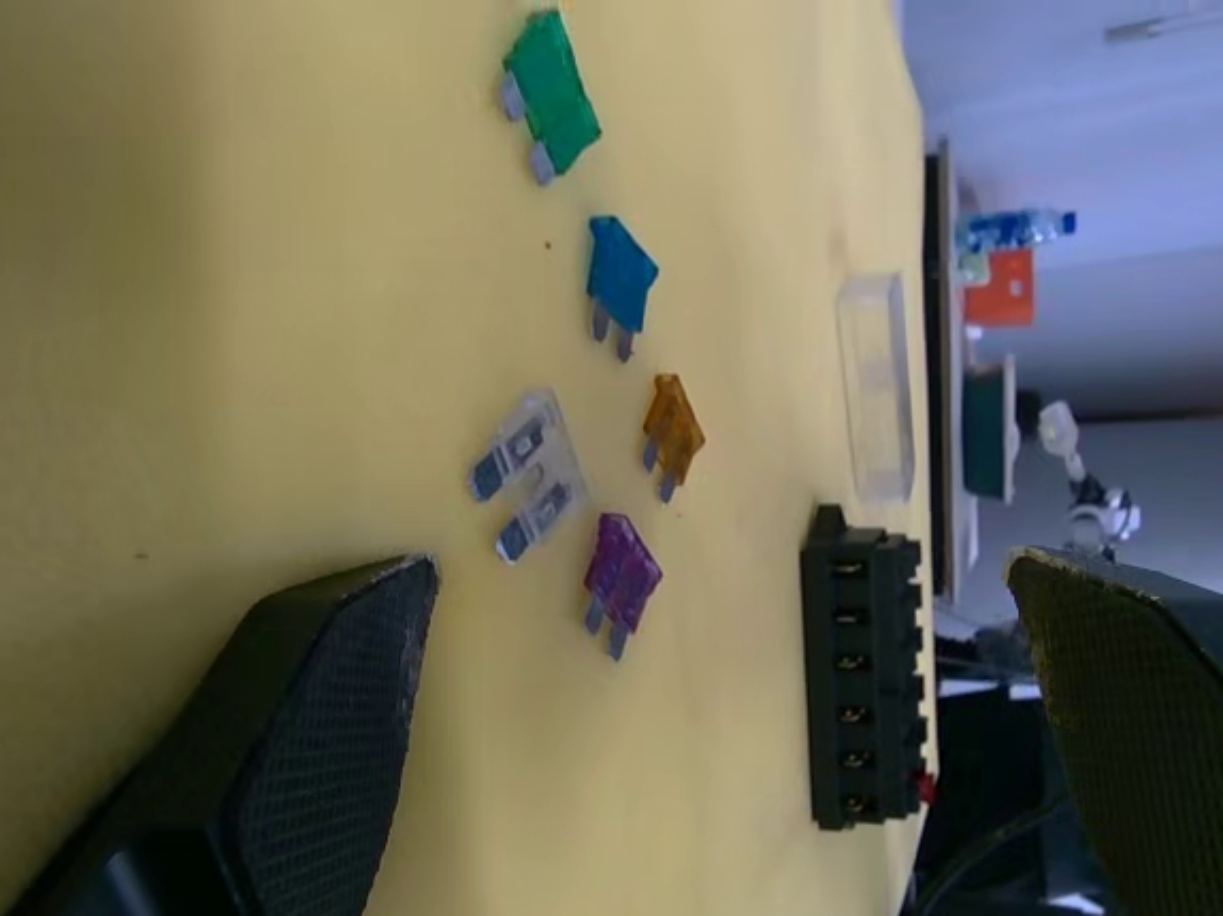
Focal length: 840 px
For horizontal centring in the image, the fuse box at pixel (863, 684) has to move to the left.
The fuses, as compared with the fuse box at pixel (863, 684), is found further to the left in the image.
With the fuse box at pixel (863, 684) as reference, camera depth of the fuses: closer.
